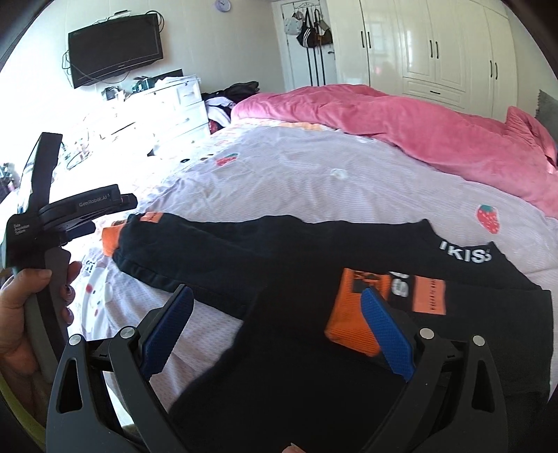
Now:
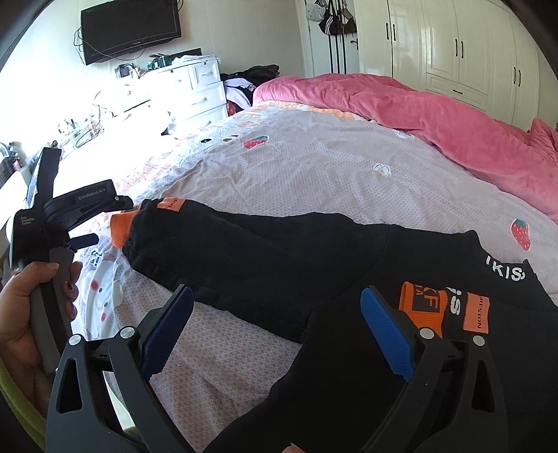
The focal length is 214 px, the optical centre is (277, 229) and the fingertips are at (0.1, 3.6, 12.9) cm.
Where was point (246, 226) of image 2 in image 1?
[211, 231]
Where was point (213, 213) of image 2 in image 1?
[185, 223]
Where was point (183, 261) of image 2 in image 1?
[159, 262]
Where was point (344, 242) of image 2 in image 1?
[291, 238]
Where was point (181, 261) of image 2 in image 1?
[158, 261]
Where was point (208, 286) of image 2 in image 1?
[178, 279]
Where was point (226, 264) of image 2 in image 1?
[193, 262]
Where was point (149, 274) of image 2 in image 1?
[133, 274]
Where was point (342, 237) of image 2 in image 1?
[291, 235]
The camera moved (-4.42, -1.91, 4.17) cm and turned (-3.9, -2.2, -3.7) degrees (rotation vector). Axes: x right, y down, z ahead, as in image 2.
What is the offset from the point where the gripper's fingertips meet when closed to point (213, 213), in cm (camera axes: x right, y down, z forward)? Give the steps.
Match in image 1: (185, 223)
Lens distortion: too large to triangulate
Depth ≈ 27.1 cm
Right of the camera ≈ -8.4 cm
Down from the camera ≈ -2.1 cm
From the fingertips = (right, down, depth) - fingertips = (-8.4, -2.1, 27.1) - (0.1, 3.6, 12.9) = (-8.5, -5.7, 14.2) cm
Between the fingers? no
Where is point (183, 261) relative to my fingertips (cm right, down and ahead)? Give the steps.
Match in image 1: (159, 262)
Lens distortion: noticeable, but triangulation still works here
With the camera's turn undone = (159, 262) rotated by (3.9, 2.2, 3.7) degrees = (169, 240)
Disparity in y = 240 - 261 = -21 px
Pixels from centre = 240 - 229 = 11 px
Depth = (focal length · move down - pixels from centre · move ahead) / disparity = (214 · (-1.91) - 11 · 4.17) / (-21) = (-408.74 - 45.87) / (-21) = -454.61 / (-21) = 21.6 cm
Right of the camera ≈ -10.3 cm
Down from the camera ≈ 3.6 cm
From the fingertips = (right, down, depth) - fingertips = (-10.3, 3.6, 21.6) - (0.1, 3.6, 12.9) = (-10.4, 0.0, 8.7) cm
Between the fingers? no
